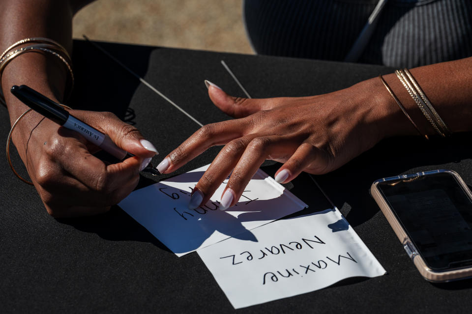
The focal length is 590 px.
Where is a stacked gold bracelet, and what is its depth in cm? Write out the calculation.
Location: (423, 102)
Edge pixels: (399, 70), (446, 135)
Span in the image = √((446 - 399)² + (135 - 70)²) = 80 px
True span ≈ 6.6 cm
Distance from the camera = focal length × true span / span in the image = 590 × 6.6 / 80 = 48.7 cm
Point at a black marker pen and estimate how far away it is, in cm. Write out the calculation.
Location: (69, 122)
Edge pixels: (13, 86), (159, 173)
Span in the image = √((159 - 13)² + (173 - 86)²) = 170 px
True span ≈ 11.5 cm
Distance from the camera = focal length × true span / span in the image = 590 × 11.5 / 170 = 39.9 cm
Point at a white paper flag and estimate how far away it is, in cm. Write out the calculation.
Location: (208, 216)
Edge pixels: (127, 212), (305, 205)
Span in the image = √((305 - 127)² + (212 - 205)²) = 178 px
True span ≈ 12.9 cm
Distance from the camera = focal length × true span / span in the image = 590 × 12.9 / 178 = 42.8 cm
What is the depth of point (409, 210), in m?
0.406
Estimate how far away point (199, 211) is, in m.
0.427
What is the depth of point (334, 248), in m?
0.403
